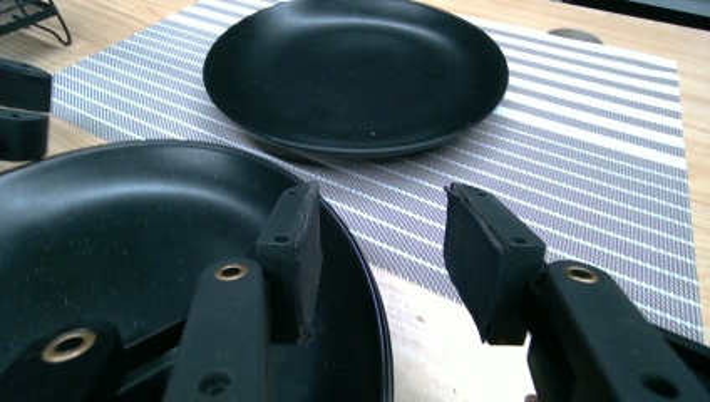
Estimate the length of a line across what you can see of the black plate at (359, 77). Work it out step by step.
Actual size ≈ 20.1 cm
Opposite edges: (205, 78), (506, 78)
Apparent size = 506 − 205 = 301 px
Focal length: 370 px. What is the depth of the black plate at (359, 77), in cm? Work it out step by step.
Depth = focal length × actual size / apparent size = 370 × 20.1 / 301 = 24.7 cm
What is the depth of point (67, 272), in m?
0.156
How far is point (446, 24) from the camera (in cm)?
30.0
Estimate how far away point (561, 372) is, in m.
0.063
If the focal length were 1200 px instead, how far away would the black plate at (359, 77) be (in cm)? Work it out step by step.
Depth = focal length × actual size / apparent size = 1200 × 20.1 / 301 = 80.1 cm
